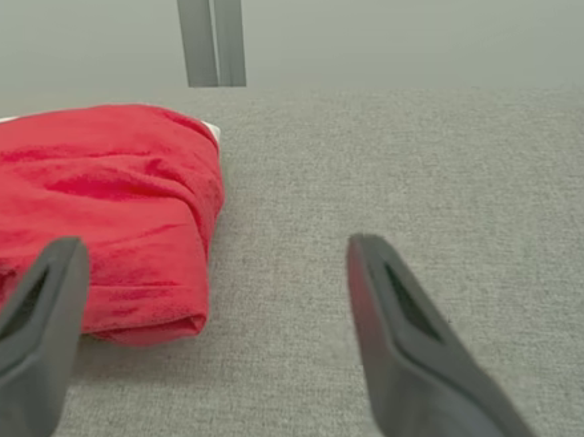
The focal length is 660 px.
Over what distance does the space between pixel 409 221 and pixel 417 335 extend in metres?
0.236

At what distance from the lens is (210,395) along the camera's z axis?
236mm

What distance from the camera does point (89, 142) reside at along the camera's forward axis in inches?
11.83

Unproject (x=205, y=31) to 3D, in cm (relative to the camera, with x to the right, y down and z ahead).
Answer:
(-10.3, -22.5, 78.2)

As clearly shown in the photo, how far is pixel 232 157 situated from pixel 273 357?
0.508 feet

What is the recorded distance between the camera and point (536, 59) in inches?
30.23

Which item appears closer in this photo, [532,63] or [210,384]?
[210,384]

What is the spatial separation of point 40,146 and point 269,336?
0.456ft

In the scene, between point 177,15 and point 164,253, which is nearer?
point 164,253

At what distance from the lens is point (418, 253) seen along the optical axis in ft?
0.979

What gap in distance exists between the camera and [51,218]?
24.3 centimetres

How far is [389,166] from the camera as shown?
36.3 centimetres

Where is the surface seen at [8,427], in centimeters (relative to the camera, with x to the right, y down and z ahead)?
(-3.3, 2.4, 7.3)

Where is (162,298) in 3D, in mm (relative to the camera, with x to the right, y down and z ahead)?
(-43, 27, 217)

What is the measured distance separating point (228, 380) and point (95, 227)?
0.074m

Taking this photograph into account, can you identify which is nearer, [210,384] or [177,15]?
[210,384]

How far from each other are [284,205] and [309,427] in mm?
130

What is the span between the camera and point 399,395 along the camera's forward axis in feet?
0.281

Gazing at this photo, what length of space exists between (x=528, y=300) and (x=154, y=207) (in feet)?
0.495

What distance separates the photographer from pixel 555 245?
30.4cm

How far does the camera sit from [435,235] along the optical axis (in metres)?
0.309
